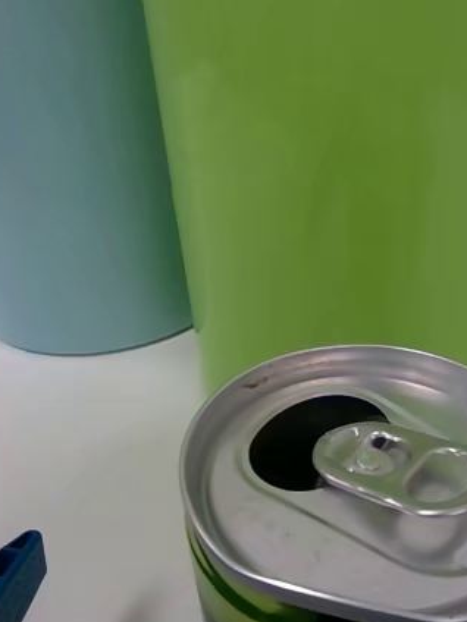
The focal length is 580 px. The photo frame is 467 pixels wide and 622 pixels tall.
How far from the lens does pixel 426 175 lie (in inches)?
6.08

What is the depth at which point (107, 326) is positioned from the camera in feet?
0.964

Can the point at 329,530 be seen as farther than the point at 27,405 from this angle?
No

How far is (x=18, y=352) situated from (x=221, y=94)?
0.199 meters

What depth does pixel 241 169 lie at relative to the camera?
0.564 ft

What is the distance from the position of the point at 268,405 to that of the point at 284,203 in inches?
3.64

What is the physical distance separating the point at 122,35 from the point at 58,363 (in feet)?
0.503

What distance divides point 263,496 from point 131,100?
0.212 m

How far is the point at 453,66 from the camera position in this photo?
14.2 centimetres

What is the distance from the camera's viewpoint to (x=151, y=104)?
254 mm

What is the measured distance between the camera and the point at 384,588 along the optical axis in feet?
0.198

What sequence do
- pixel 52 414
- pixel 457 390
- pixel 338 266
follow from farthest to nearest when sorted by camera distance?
pixel 52 414
pixel 338 266
pixel 457 390

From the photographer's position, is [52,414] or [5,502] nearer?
[5,502]

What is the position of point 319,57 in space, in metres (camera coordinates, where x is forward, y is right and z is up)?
(0.146, 0.021, 0.061)

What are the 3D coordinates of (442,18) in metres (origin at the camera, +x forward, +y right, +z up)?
(0.137, 0.048, 0.066)

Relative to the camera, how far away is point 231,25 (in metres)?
0.153

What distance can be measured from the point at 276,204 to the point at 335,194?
18 millimetres

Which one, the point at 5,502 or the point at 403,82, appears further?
the point at 5,502

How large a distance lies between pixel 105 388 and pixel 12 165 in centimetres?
10.4

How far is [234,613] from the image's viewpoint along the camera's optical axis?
67mm

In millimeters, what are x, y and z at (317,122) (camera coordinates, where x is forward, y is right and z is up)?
(153, 22, 48)

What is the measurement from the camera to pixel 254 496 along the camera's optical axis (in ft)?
0.241

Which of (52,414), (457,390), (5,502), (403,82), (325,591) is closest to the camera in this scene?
(325,591)
